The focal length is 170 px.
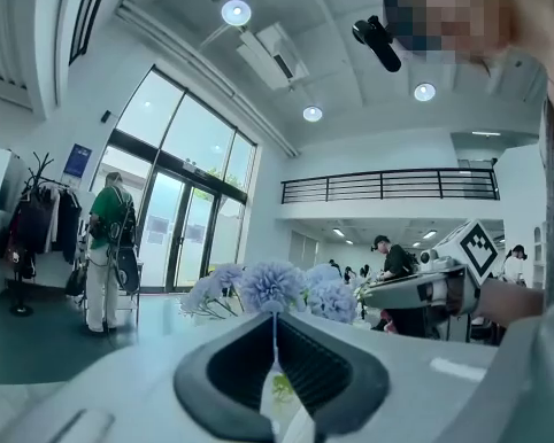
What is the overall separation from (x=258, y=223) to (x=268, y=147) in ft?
7.844

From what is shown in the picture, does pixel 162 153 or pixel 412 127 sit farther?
pixel 412 127

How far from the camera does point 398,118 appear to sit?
4169 mm

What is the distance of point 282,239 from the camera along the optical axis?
5.723 metres

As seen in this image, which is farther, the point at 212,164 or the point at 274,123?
the point at 274,123

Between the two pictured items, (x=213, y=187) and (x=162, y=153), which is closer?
(x=162, y=153)

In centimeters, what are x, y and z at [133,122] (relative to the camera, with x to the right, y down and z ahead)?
(-251.0, -179.3, 231.3)

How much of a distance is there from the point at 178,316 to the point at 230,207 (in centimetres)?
280.6

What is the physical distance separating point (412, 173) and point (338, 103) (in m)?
2.949

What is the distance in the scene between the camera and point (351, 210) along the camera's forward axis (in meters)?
4.299

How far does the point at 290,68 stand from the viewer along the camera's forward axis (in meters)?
2.802

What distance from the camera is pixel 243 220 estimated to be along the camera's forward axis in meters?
4.570

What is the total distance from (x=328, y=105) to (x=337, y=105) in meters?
0.281

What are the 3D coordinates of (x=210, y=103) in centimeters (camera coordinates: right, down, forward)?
(-156.4, -284.9, 358.7)

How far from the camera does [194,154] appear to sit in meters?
3.434

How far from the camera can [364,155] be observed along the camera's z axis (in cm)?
455.8

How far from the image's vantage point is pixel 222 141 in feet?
13.318

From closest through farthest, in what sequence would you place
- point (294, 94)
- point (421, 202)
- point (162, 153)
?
point (162, 153), point (421, 202), point (294, 94)

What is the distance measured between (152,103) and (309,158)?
4.538 meters

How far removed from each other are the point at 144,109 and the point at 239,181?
277.9 centimetres

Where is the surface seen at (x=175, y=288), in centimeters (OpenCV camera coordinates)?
(-203.4, 134.0, 303.3)

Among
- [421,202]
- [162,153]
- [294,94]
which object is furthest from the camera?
[294,94]

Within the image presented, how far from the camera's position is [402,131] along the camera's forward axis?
410.1 centimetres
